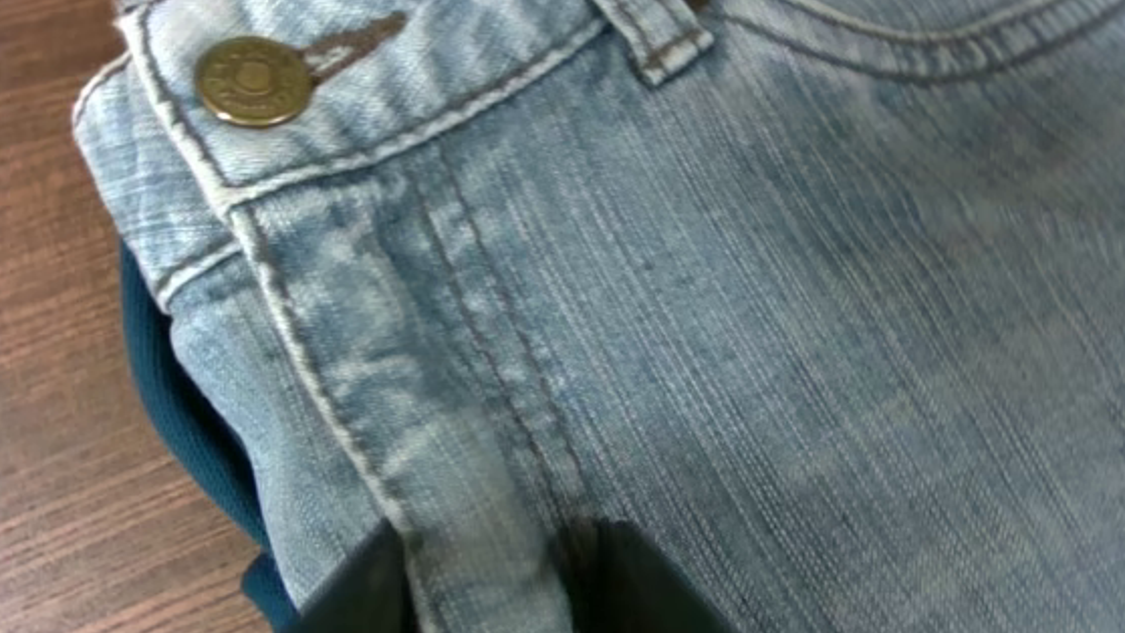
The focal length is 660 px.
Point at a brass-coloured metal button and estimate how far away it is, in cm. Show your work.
Pixel: (255, 85)
Edges: (196, 81), (313, 81)
Span in pixels = 313 - 196 = 117 px
Real span ~ 1.7 cm
Depth = focal length * real span / span in pixels = 660 * 1.7 / 117 = 9.6 cm
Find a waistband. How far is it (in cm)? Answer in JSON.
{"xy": [492, 11], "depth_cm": 10.5}
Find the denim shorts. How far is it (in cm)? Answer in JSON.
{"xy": [698, 271], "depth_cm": 10.2}
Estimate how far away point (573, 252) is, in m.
0.10
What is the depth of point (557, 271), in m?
0.10
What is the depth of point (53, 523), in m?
0.14
